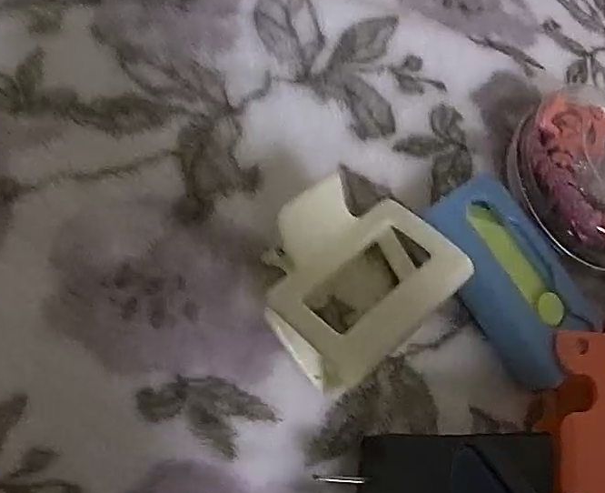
Please identify which of the point at (463, 450) and the point at (251, 258) is nearest the camera.
the point at (463, 450)

Please identify which of the point at (359, 20) and the point at (495, 456) is nearest the camera.
the point at (495, 456)

Please identify which of the point at (377, 108) and the point at (413, 223) is nearest the camera.
the point at (413, 223)

How far into the scene is the point at (370, 216), counting from the camera?
about 16.3cm

how far between the point at (463, 450) and the point at (251, 258)
about 8.9cm

What distance separates the point at (377, 108) from the point at (359, 20)?
about 4.1cm

